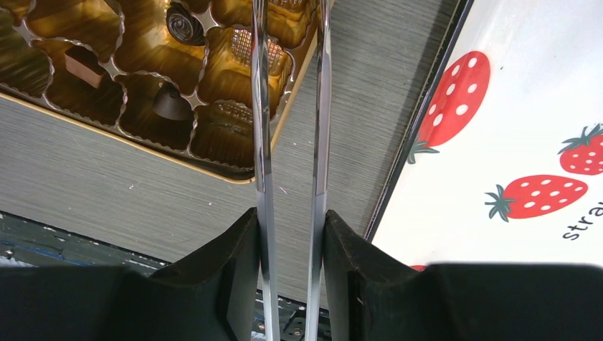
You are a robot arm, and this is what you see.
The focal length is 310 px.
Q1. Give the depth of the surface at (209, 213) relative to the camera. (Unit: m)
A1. Depth: 0.305 meters.

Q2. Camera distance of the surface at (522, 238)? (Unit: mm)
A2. About 266 millimeters.

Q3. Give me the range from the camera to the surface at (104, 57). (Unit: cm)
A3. 15.4 centimeters from the camera.

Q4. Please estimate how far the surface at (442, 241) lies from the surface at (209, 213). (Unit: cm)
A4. They're about 22.1 centimeters apart.

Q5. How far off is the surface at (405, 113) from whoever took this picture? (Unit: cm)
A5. About 21.1 centimeters from the camera.

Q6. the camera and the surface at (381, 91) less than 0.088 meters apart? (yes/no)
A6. No.

